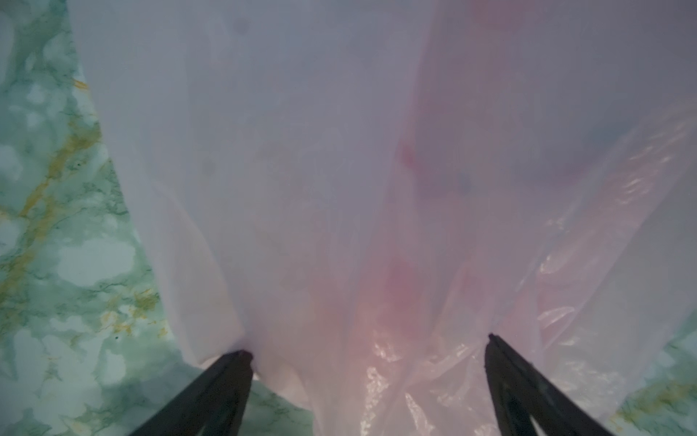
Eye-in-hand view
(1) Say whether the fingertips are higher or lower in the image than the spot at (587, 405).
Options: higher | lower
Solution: higher
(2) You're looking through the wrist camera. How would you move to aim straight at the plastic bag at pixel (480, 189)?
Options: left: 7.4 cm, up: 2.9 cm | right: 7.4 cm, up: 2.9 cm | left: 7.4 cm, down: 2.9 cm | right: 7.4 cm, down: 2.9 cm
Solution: right: 7.4 cm, up: 2.9 cm
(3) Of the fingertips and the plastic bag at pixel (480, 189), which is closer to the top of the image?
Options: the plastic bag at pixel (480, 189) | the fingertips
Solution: the plastic bag at pixel (480, 189)
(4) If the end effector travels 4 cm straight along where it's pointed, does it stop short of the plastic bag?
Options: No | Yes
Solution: Yes
